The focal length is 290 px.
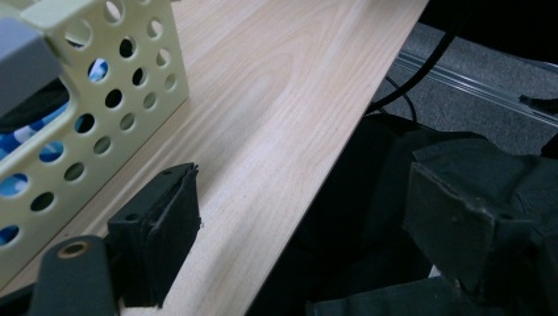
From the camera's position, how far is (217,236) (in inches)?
5.03

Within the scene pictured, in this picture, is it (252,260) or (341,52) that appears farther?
(341,52)

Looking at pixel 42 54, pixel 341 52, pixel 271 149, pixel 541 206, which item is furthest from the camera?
pixel 541 206

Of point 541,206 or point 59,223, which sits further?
point 541,206

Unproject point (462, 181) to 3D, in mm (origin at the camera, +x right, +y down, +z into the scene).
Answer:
(50, 6, 78)

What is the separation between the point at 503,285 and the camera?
6.2cm

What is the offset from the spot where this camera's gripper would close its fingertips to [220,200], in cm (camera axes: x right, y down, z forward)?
(-3.8, 1.3, 2.3)

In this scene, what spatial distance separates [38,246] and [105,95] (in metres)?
0.07

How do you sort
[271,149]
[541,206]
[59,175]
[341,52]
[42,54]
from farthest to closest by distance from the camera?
[541,206]
[341,52]
[271,149]
[59,175]
[42,54]

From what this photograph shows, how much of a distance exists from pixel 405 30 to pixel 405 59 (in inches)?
40.14

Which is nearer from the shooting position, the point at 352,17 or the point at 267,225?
the point at 267,225

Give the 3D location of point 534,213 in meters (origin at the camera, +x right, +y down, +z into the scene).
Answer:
(0.198, 0.043, 0.219)

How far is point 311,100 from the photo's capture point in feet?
0.57

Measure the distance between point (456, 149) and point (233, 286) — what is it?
239mm

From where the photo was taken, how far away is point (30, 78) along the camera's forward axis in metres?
0.07

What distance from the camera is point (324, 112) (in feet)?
0.56

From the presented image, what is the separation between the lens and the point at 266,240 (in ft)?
0.42

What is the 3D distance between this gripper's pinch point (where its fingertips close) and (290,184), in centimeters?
3.1

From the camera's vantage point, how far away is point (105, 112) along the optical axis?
11.7 centimetres

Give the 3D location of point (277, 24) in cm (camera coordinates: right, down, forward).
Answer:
(-0.2, -10.1, 21.4)

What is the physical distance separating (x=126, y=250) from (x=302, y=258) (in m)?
0.22

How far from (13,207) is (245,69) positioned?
0.14 meters

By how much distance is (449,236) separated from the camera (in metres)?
0.07

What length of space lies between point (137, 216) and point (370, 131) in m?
0.27

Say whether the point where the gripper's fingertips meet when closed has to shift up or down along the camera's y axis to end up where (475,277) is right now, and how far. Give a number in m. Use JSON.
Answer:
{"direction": "down", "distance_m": 0.019}

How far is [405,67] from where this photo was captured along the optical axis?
1.09 meters

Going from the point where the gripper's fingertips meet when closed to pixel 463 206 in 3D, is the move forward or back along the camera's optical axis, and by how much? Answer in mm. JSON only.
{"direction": "back", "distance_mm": 46}
